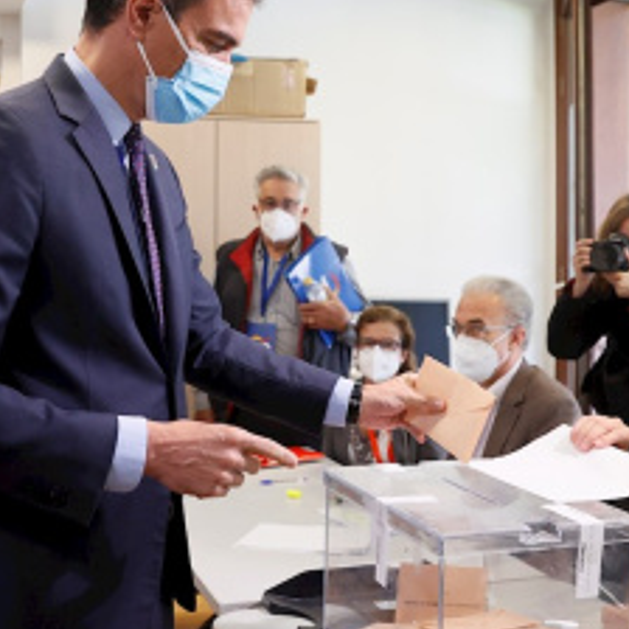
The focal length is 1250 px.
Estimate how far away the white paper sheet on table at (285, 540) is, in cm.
274.2
